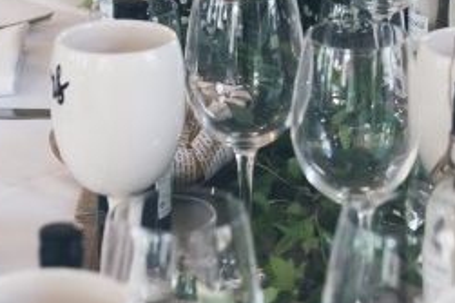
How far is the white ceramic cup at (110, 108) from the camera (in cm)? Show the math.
Edges: (118, 19), (118, 198)
Actual span: about 11.3 cm
Span in pixels = 198 - 19 = 179 px
Focal length: about 2940 px
Depth = focal length * actual span / span in pixels = 2940 * 11.3 / 179 = 185.6 cm
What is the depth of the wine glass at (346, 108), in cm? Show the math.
Edges: (354, 9), (354, 208)
Actual span: about 12.9 cm
Span in pixels = 208 - 9 = 199 px
Depth = focal length * actual span / span in pixels = 2940 * 12.9 / 199 = 190.6 cm
